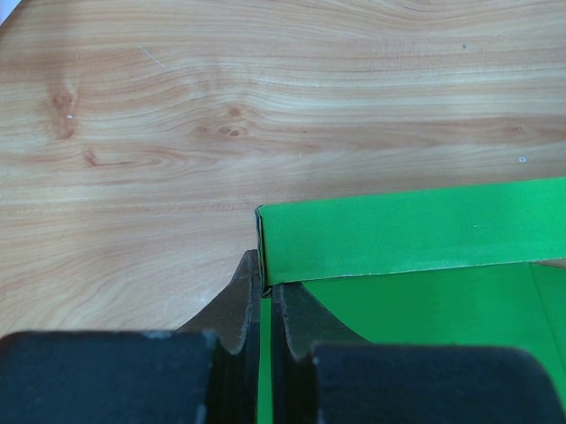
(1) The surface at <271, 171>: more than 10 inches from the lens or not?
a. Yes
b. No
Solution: b. No
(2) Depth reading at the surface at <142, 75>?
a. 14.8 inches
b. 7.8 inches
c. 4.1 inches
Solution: b. 7.8 inches
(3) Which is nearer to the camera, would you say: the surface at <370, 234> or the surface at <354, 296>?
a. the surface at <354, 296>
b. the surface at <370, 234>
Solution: b. the surface at <370, 234>
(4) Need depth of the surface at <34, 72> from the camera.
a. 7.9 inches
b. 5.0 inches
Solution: a. 7.9 inches
